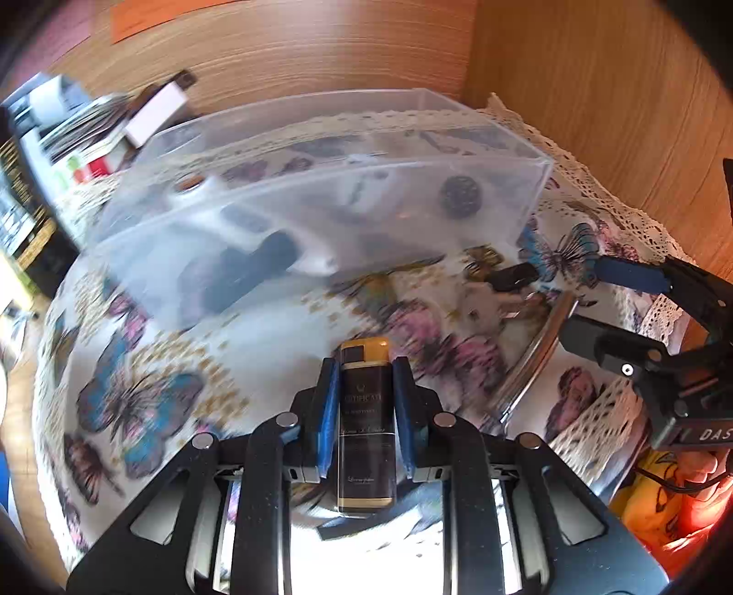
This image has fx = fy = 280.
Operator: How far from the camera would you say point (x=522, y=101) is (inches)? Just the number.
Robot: 11.3
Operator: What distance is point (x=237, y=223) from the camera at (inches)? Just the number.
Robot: 3.9
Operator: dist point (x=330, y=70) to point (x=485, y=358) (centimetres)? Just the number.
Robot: 38.7
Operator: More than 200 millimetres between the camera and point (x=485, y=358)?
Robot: nope
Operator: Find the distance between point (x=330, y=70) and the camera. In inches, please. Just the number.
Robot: 11.4
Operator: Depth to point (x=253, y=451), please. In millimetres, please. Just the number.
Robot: 61
